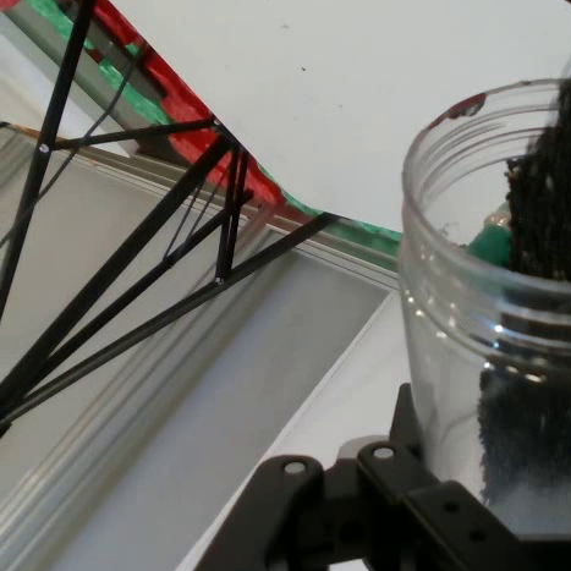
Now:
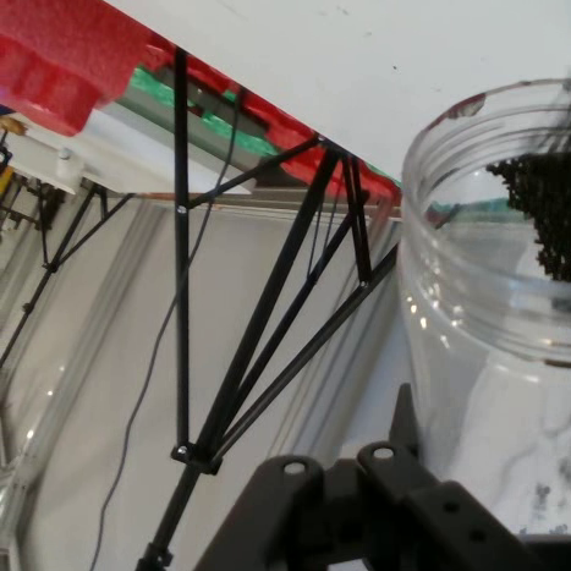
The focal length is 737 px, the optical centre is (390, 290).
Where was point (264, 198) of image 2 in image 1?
[141, 167]
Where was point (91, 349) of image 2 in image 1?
out of view
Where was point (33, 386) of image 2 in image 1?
out of view
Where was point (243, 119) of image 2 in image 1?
[140, 77]
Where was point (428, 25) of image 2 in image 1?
[346, 38]
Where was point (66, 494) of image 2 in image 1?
out of view
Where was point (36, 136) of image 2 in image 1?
out of view
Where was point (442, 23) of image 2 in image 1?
[359, 41]
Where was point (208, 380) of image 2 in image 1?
[27, 338]
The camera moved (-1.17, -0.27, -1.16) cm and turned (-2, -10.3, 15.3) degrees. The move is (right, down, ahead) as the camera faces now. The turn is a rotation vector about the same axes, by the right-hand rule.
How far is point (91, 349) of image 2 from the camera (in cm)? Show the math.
In image 1: out of view, so can't triangulate
Depth ≈ 303.7 cm
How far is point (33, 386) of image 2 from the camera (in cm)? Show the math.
In image 1: out of view, so can't triangulate
Depth ≈ 347.3 cm
